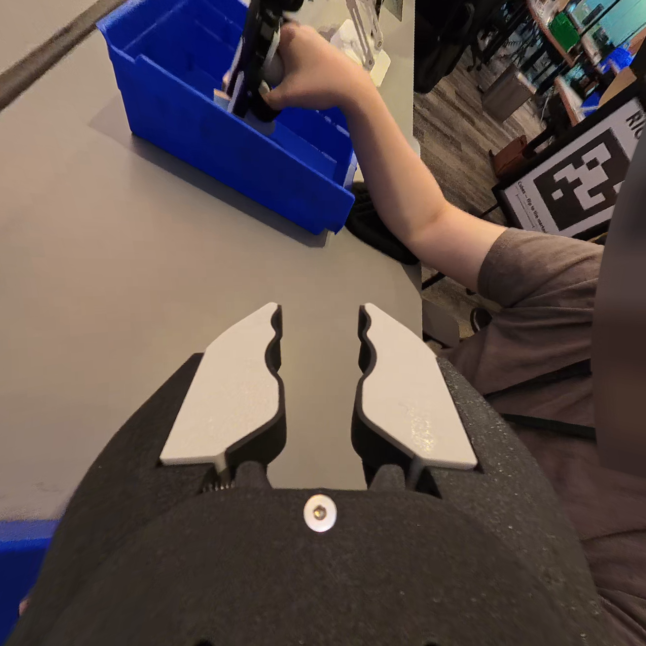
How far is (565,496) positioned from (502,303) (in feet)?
0.846

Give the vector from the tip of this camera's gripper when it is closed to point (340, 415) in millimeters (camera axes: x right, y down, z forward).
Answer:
(23, 125, 199)

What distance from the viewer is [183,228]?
0.325m

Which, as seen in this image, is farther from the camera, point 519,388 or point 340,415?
point 519,388

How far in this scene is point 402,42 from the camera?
0.951 m

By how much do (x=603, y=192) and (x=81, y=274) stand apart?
96.2 centimetres

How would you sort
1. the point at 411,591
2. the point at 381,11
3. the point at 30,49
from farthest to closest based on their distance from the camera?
the point at 381,11
the point at 30,49
the point at 411,591

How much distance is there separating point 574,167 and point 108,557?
3.114ft

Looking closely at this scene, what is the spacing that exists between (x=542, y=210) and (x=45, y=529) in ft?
3.285

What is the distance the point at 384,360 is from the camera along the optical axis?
92mm

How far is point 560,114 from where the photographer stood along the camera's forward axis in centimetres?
247.6

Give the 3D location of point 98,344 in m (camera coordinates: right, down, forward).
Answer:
(-0.207, 0.020, 0.250)

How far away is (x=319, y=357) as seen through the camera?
0.356m

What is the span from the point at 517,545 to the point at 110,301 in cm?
33.1

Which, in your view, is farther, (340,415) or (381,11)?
(381,11)

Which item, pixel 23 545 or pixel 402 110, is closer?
pixel 23 545

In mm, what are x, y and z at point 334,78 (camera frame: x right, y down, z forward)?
(13, -279, 308)

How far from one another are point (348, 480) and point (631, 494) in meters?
0.269

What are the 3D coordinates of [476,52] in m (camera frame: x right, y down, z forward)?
(2.071, -3.641, 3.655)

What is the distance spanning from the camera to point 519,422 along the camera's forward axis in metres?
0.346

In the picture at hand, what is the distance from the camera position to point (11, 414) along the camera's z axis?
0.209m

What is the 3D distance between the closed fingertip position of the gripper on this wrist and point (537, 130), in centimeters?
564.0

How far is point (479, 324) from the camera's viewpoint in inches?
69.43

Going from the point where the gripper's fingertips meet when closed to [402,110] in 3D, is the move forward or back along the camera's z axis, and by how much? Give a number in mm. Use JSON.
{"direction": "forward", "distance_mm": 636}

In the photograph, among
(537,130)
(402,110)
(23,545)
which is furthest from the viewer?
(537,130)

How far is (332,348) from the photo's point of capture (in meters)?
0.371

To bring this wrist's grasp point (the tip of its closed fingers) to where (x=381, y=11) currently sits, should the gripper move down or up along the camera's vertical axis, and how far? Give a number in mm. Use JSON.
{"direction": "up", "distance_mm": 1077}
